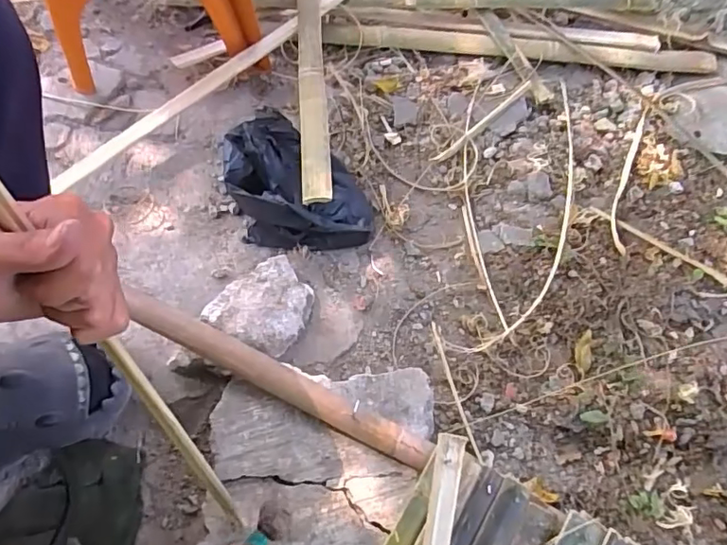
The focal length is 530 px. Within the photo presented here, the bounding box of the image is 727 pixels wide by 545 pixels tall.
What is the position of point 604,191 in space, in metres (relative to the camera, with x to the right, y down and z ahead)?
(0.365, -0.123, 0.802)

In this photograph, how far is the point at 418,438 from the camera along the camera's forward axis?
0.598 m

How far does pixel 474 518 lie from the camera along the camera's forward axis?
1.845 ft

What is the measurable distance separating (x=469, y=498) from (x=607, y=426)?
0.222m

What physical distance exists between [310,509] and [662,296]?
521 mm

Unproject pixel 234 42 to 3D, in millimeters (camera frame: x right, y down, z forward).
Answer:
(-208, -370, 851)

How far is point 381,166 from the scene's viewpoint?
81.8 centimetres

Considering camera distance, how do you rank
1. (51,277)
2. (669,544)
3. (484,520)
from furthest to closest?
(669,544) → (484,520) → (51,277)

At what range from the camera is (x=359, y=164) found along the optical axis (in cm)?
81.5

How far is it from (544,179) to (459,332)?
0.278 meters

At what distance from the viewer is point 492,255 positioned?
76.4 centimetres

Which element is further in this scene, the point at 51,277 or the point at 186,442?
the point at 186,442

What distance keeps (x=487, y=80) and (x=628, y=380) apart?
0.507 metres

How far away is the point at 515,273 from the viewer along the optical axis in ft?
2.490

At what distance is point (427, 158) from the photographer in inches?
32.26

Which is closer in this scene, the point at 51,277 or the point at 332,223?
the point at 51,277

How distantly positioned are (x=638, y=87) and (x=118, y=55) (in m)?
0.868

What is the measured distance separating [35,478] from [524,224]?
0.704 m

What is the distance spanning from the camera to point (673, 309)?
0.694m

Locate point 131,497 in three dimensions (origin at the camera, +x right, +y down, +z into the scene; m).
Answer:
(-0.257, 0.249, 0.585)

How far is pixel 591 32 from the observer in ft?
2.964

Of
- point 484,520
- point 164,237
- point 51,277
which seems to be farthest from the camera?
point 164,237
